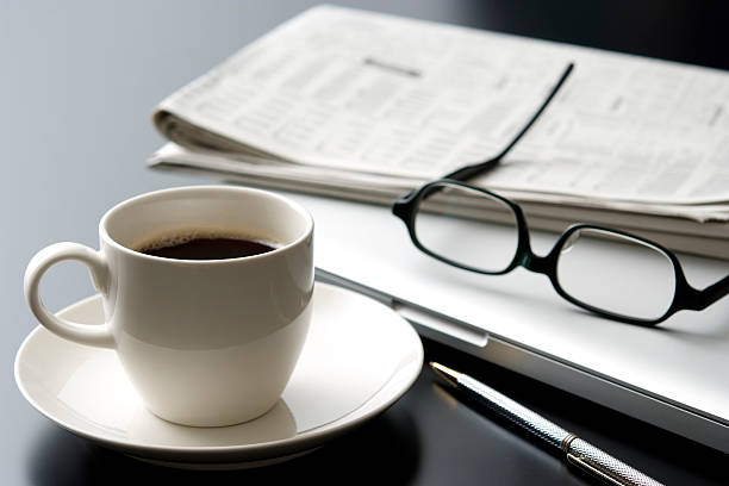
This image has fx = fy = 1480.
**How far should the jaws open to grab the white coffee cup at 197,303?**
8.5 centimetres

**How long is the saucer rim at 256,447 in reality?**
12.8 centimetres

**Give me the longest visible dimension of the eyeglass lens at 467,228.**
5.1 centimetres

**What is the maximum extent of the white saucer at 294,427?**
14.5 centimetres

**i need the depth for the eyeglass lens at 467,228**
70.8 centimetres

